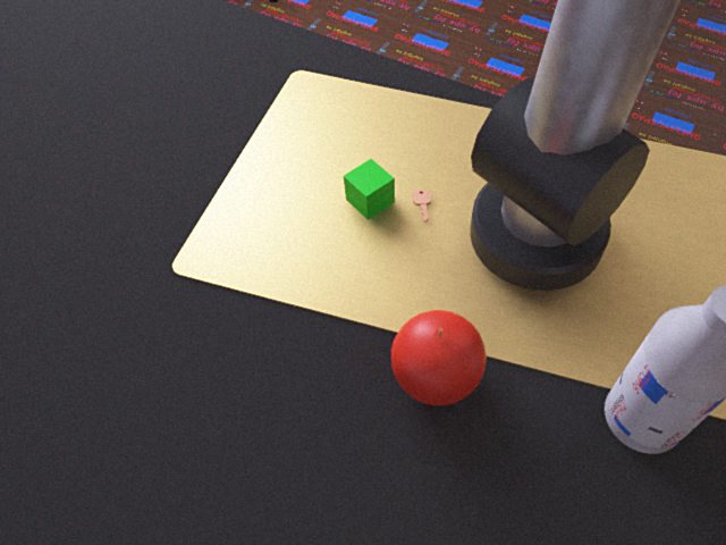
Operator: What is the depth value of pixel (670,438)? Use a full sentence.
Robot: Pixel (670,438) has a depth from the camera of 450 millimetres.
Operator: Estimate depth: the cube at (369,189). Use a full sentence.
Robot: The camera sees the cube at (369,189) at a depth of 603 millimetres.
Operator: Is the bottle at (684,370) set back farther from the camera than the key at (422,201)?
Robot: no
